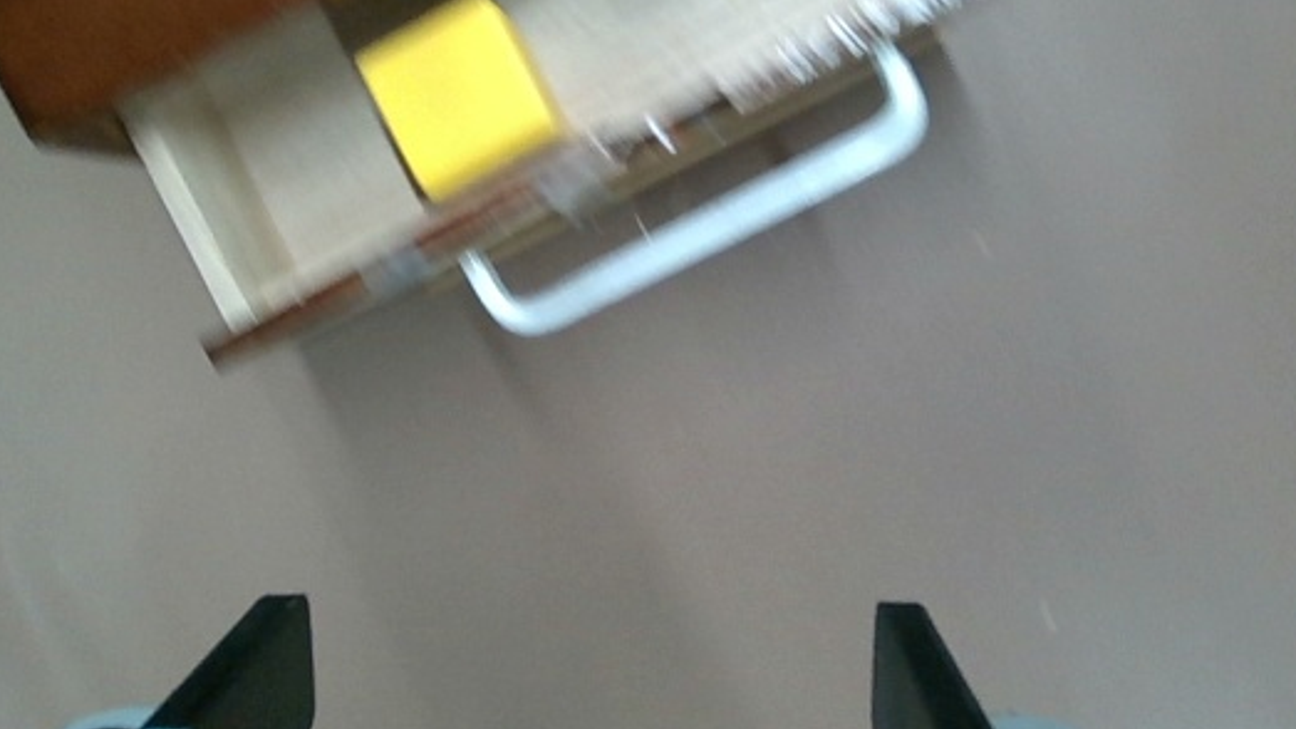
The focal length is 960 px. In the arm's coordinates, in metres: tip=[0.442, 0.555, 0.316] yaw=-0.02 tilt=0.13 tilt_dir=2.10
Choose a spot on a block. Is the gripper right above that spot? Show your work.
Block: at (454, 92)
Where the gripper would land: (680, 389)
Error right in the picture ≈ -0.066 m
Error up in the picture ≈ 0.120 m
Picture right, in the arm's axes = (cos(yaw), sin(yaw)) = (cos(-0.02), sin(-0.02)) = (1.000, -0.020)
Picture up, in the arm's axes = (-sin(yaw), cos(yaw)) = (0.020, 1.000)
Move = error right × picture right + error up × picture up = -0.066 × (1.000, -0.020) + 0.120 × (0.020, 1.000) = (-0.064, 0.121) m
Goal = tip + move = (0.442, 0.555) + (-0.064, 0.121) = (0.378, 0.676) m
Length of the move = √((-0.064)² + 0.121²) = 0.137 m
Lined up (within 0.02 m)? 0.137 ≥ 0.02, so no
